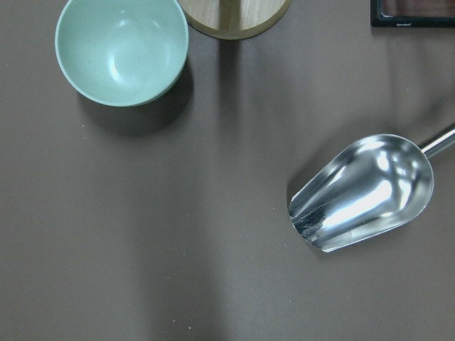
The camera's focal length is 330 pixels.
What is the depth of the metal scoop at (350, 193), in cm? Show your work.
Physical size ≈ 14.9 cm
Edges: (289, 215), (430, 165)
Size in pixels = sqrt((430 - 289)^2 + (215 - 165)^2) = 150 px
Distance = focal length * physical size / size in pixels = 330 * 14.9 / 150 = 32.8 cm
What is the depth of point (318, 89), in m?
0.375
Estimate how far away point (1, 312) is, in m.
0.377
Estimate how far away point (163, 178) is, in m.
0.377
